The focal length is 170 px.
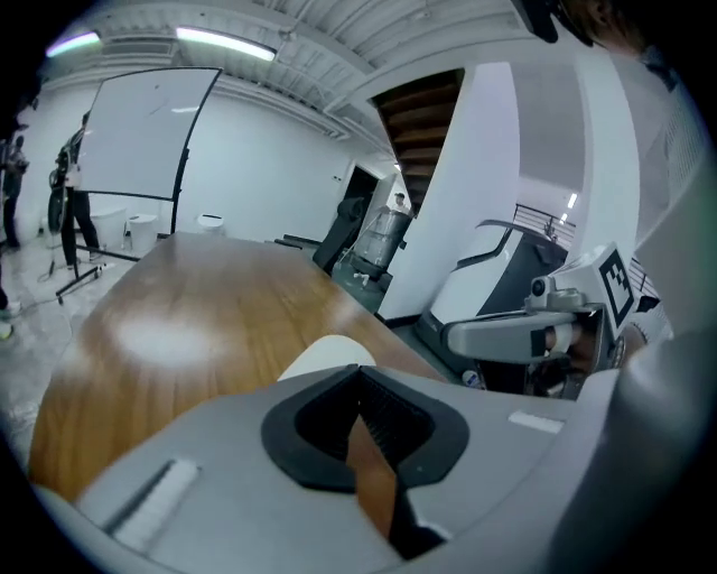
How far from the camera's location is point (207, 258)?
41.2 cm

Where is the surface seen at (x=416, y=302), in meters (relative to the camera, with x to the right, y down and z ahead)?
(0.497, 0.144, 1.388)

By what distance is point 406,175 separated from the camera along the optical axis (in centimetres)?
247.6

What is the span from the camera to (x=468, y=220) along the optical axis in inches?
41.94

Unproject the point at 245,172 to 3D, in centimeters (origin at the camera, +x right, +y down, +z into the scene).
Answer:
(-182.2, -185.0, 215.9)

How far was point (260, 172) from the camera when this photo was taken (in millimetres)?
2298

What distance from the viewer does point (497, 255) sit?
87.5 cm

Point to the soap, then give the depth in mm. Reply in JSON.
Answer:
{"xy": [325, 354], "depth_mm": 168}

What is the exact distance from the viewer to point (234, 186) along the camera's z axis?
2.160 m

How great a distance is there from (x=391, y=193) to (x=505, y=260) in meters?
3.391

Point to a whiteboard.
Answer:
(139, 135)

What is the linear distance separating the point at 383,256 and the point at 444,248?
1.311 meters

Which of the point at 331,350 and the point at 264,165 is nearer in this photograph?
the point at 331,350

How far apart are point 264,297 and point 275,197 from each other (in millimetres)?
3049

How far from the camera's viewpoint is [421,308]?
1500 millimetres

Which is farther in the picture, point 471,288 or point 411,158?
point 411,158

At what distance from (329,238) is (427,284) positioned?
0.870m

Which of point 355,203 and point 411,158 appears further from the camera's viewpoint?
point 411,158

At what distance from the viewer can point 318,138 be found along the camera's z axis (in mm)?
2554
